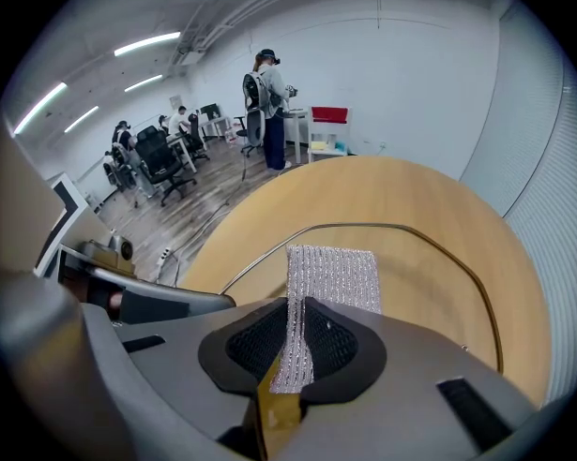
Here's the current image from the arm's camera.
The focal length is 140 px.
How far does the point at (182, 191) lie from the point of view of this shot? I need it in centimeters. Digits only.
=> 192.4
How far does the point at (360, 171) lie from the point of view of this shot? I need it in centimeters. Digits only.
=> 35.4
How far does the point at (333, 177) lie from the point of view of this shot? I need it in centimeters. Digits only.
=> 33.6
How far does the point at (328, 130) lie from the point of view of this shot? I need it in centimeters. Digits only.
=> 103.7
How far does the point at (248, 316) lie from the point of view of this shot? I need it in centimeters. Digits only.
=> 7.5
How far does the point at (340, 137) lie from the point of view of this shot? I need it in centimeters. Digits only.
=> 114.7
